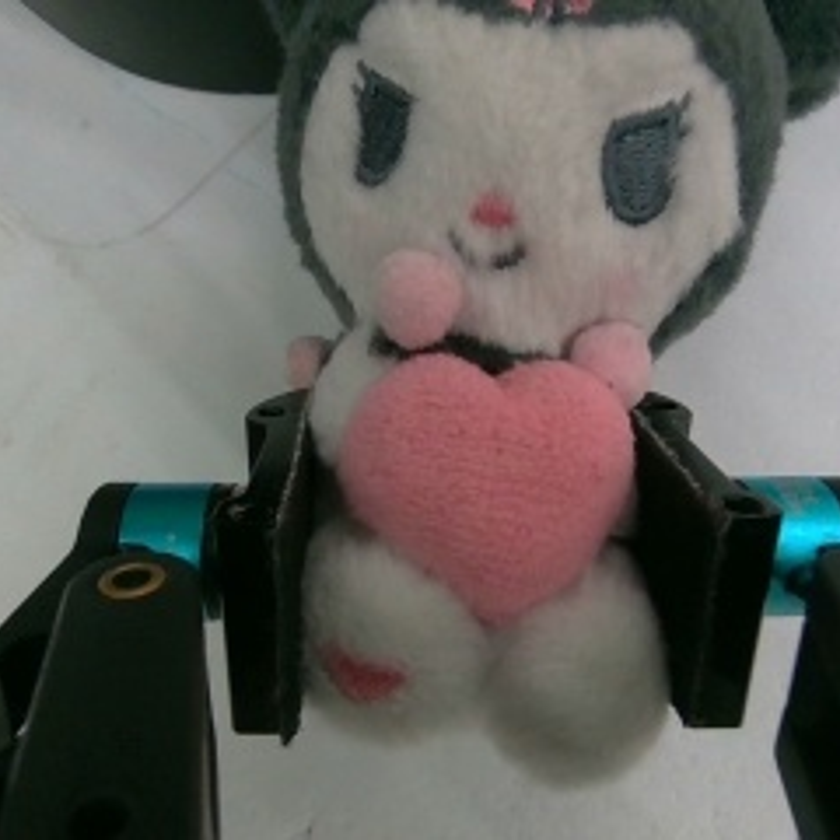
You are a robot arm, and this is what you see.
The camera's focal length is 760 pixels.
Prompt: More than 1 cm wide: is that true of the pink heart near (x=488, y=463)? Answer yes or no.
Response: Yes.

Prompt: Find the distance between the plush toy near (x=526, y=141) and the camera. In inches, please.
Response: 2.5 in.

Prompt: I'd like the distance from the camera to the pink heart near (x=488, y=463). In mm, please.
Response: 59 mm.

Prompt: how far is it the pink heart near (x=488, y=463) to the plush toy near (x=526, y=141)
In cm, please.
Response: 2.7 cm.

